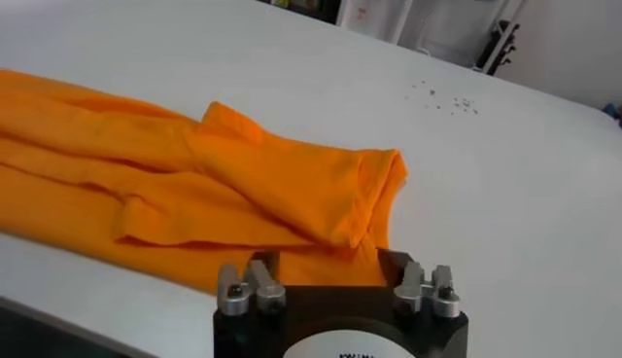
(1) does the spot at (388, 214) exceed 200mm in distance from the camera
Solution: yes
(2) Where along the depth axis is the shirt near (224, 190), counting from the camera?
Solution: 268mm
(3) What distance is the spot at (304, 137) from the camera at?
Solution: 358mm
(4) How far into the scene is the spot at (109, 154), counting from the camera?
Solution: 269mm
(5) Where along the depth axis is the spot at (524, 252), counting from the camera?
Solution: 305mm
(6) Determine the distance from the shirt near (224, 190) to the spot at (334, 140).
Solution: 149mm
